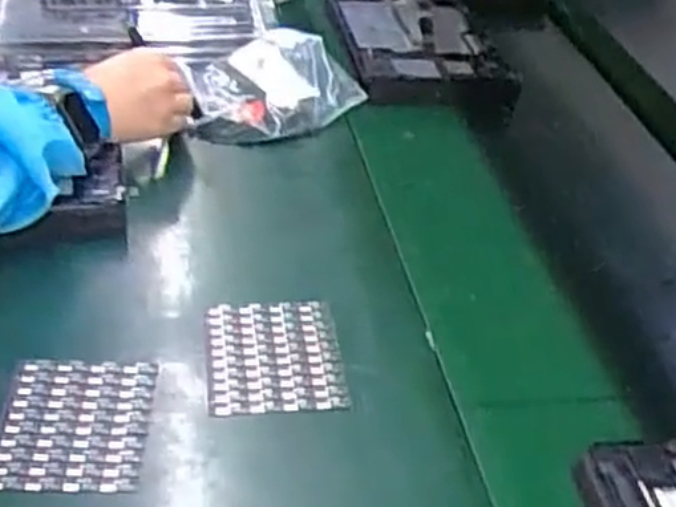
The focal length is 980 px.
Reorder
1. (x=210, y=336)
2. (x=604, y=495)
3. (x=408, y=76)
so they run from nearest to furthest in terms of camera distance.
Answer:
1. (x=604, y=495)
2. (x=210, y=336)
3. (x=408, y=76)

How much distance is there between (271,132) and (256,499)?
385 mm

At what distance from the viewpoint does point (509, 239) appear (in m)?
0.78

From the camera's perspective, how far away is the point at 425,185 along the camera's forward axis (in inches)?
33.03

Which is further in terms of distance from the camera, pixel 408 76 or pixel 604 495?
pixel 408 76

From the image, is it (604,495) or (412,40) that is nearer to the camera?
(604,495)

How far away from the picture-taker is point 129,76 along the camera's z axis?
77.4cm

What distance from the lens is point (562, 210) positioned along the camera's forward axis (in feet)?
2.83

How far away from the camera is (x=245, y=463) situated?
55.2cm

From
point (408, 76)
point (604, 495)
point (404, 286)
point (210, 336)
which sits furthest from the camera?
point (408, 76)

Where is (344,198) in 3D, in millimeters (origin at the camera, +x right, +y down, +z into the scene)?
(6, -46, 818)

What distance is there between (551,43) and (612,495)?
0.70 metres

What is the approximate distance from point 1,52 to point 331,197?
0.34 m

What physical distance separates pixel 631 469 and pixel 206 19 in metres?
0.63

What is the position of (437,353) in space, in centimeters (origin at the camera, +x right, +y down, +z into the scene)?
(6.7, 6.7, 65.6)

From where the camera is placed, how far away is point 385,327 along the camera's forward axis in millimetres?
678

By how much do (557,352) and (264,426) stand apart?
0.22 m

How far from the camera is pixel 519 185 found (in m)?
0.90

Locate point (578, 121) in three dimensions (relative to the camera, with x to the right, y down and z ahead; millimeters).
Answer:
(235, -129, 957)

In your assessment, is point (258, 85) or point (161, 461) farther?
point (258, 85)

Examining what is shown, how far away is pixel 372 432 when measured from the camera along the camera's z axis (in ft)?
1.93

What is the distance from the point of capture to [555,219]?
84.4cm

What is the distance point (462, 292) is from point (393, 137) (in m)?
0.23
